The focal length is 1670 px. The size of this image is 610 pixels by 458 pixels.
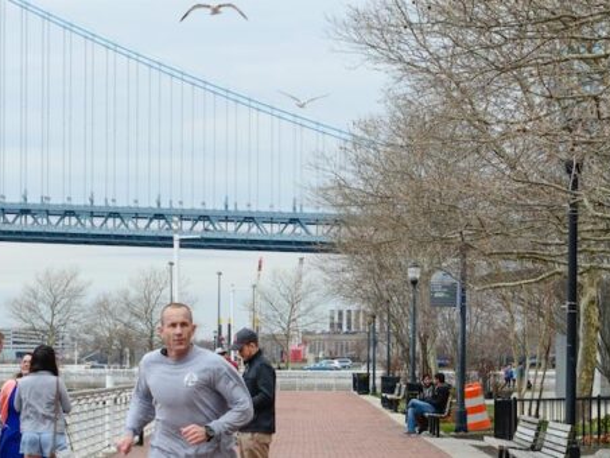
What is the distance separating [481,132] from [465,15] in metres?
3.97

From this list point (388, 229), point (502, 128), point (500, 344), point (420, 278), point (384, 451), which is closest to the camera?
point (502, 128)

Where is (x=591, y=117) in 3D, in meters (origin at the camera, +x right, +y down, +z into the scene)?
(2.71, -1.05, 15.84)

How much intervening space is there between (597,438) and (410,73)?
8132 mm

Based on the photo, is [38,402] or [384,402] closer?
[38,402]

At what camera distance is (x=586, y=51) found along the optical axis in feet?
55.1

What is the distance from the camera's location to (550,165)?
20.7 meters

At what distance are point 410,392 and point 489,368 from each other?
2425 cm

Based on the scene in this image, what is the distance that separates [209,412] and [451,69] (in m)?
9.12

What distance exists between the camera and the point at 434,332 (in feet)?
171

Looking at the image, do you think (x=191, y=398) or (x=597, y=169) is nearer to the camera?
(x=191, y=398)

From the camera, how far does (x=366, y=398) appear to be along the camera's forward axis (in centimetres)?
5647

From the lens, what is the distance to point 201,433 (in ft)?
29.4

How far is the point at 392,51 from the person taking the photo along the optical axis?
1919cm

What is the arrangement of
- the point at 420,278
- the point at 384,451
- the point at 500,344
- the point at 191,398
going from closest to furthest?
the point at 191,398 < the point at 384,451 < the point at 420,278 < the point at 500,344

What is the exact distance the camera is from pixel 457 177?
23003 mm

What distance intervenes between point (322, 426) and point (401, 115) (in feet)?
22.7

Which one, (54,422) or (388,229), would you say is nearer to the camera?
(54,422)

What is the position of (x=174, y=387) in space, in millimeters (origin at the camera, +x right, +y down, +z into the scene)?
(-710, 860, 9101)

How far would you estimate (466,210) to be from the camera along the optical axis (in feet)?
76.8

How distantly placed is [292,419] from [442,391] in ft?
23.2

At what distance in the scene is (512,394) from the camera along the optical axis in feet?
176

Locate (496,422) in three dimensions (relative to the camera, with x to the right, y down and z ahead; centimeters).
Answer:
(292, 296, 2561)
